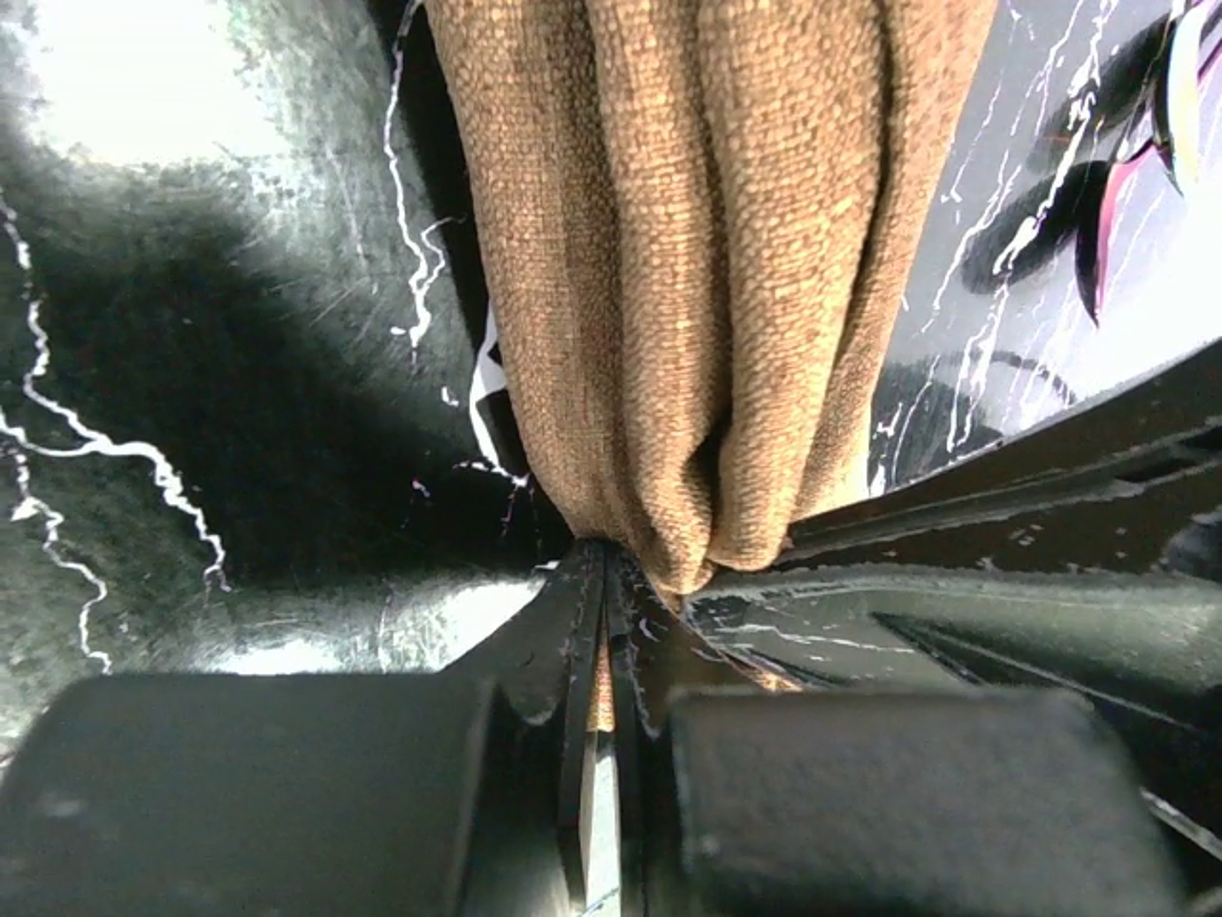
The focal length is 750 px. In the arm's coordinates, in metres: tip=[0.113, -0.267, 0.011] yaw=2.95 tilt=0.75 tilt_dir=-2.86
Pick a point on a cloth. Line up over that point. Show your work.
Cloth: at (707, 172)
Going straight down, the gripper lands at: (589, 550)
Error right in the image ≈ -0.012 m, after correcting for the viewing angle (in raw pixels, the point is right of the landing spot)
Error up in the image ≈ 0.080 m
Image right, in the arm's axes = (cos(yaw), sin(yaw)) = (cos(2.95), sin(2.95)) = (-0.982, 0.190)
Image up, in the arm's axes = (-sin(yaw), cos(yaw)) = (-0.190, -0.982)
Move = error right · image right + error up · image up = -0.012 · (-0.982, 0.190) + 0.080 · (-0.190, -0.982) = (-0.003, -0.081) m
Goal = tip + move = (0.113, -0.267) + (-0.003, -0.081) = (0.110, -0.348) m
Distance to move = √((-0.003)² + (-0.081)²) = 0.081 m
Lined up already (within 0.02 m)? 0.081 ≥ 0.02, so no
